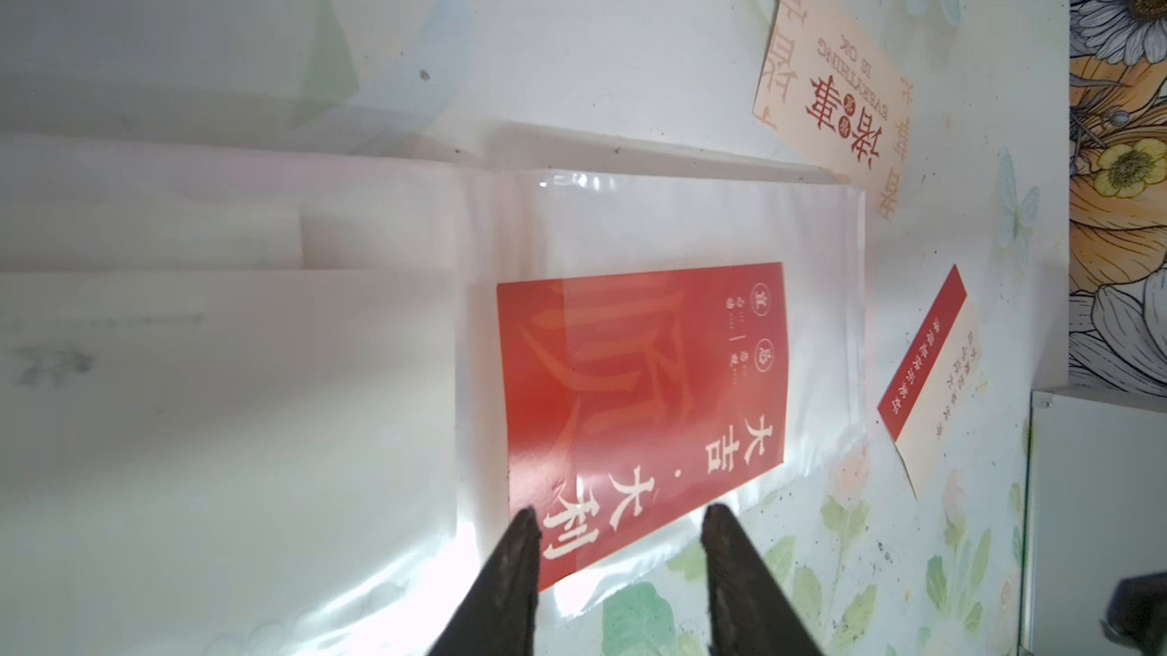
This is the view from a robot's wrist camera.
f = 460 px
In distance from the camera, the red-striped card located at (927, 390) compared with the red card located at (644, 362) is farther.
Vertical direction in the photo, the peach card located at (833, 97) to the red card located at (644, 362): down.
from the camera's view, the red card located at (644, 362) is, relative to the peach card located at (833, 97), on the left.
